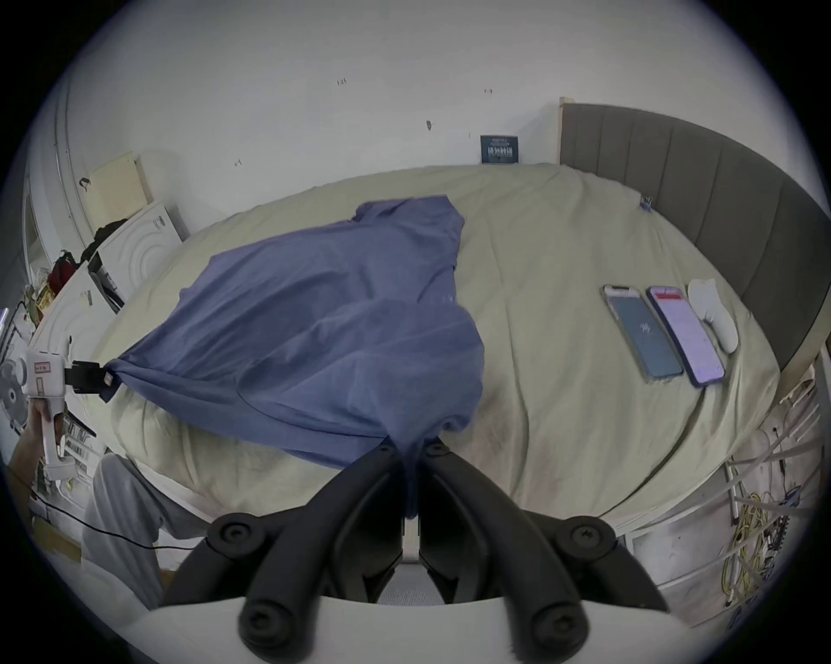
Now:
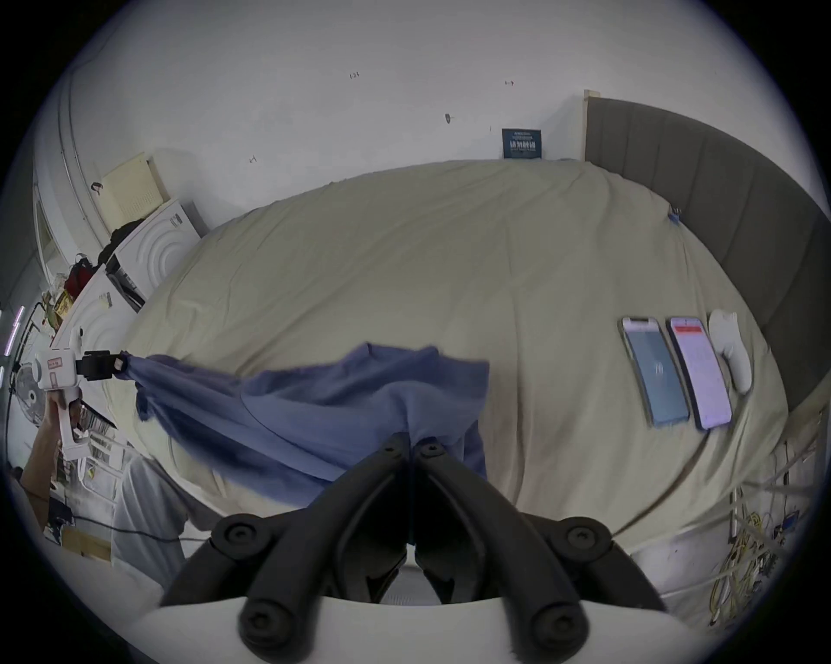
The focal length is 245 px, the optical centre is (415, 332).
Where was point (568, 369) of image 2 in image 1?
[558, 330]
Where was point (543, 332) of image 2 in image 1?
[529, 299]
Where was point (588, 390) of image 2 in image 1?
[581, 348]
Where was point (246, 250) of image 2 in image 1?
[229, 248]
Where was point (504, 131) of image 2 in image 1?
[482, 138]
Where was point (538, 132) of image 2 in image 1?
[515, 139]
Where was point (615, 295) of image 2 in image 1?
[595, 268]
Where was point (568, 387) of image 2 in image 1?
[561, 346]
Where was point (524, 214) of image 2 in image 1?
[503, 205]
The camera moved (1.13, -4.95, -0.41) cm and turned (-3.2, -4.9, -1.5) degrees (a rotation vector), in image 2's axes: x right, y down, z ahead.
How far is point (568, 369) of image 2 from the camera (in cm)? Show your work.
Same point in image 1: (558, 330)
Lens distortion: too large to triangulate
Depth by eye ≈ 22.3 cm
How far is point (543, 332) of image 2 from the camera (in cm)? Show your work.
Same point in image 1: (529, 299)
Lens distortion: too large to triangulate
Depth by eye ≈ 25.7 cm
